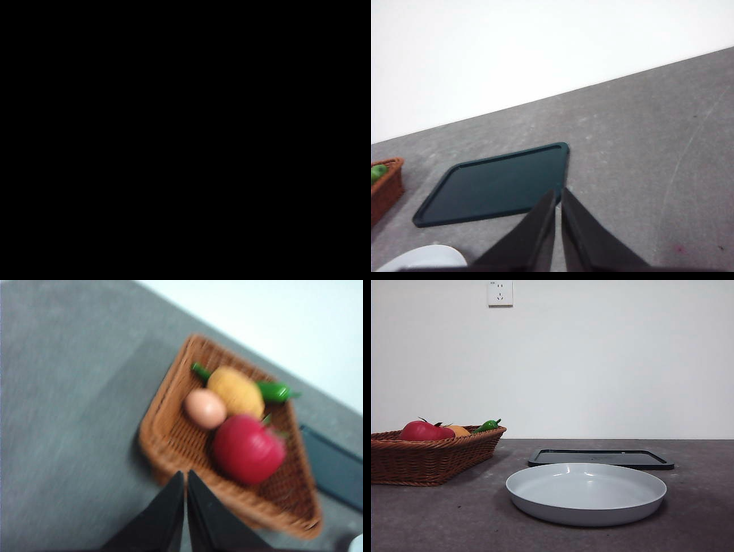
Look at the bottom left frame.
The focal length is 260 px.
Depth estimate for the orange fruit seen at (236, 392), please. approximately 35.0 cm
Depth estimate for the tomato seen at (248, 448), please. approximately 25.8 cm
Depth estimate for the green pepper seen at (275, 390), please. approximately 40.2 cm
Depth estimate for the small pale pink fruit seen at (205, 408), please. approximately 31.9 cm
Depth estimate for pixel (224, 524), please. approximately 7.7 cm
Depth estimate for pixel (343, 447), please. approximately 55.3 cm
